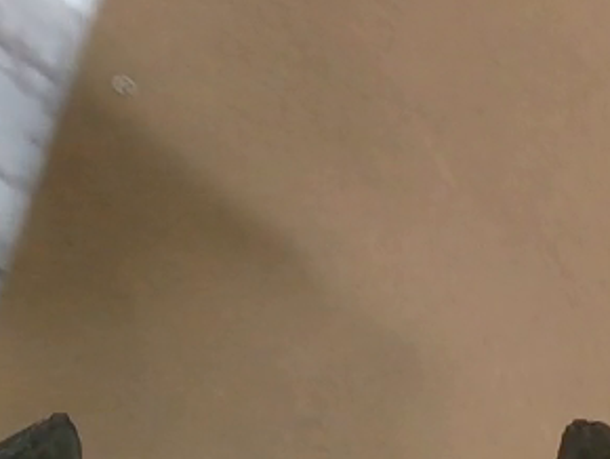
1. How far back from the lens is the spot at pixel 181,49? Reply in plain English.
It's about 19.6 centimetres away.
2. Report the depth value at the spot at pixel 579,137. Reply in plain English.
22.3 centimetres, roughly.
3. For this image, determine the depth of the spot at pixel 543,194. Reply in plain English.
Roughly 22.4 centimetres from the viewpoint.
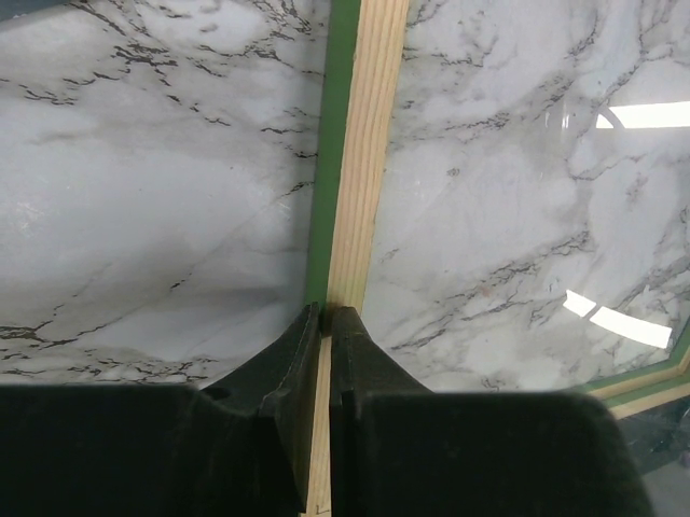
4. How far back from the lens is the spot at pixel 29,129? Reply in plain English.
It's about 11.0 centimetres away.
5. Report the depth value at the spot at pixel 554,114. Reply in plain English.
18.3 centimetres, roughly.
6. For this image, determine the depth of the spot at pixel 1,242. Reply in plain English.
Roughly 11.8 centimetres from the viewpoint.
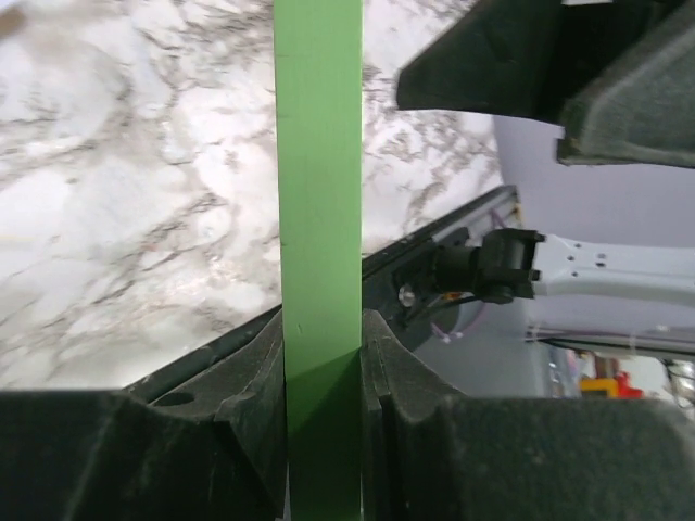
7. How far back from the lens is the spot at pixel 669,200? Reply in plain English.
It's about 65.2 centimetres away.
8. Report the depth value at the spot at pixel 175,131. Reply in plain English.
33.8 centimetres, roughly.
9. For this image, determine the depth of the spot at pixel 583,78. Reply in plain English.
Roughly 18.1 centimetres from the viewpoint.
